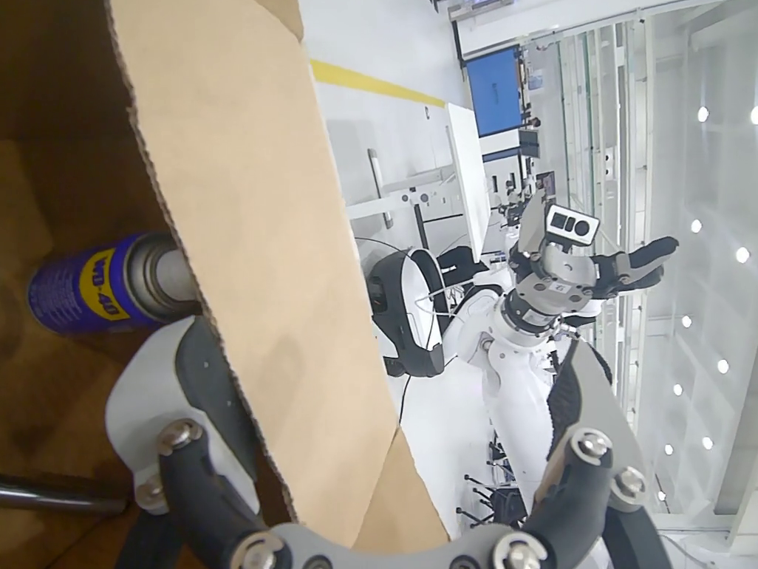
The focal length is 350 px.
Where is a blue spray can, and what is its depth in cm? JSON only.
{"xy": [96, 292], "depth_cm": 15.4}
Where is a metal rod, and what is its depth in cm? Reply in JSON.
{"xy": [24, 488], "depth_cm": 16.1}
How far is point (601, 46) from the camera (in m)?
6.173
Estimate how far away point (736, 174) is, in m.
5.939
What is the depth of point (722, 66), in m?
5.558
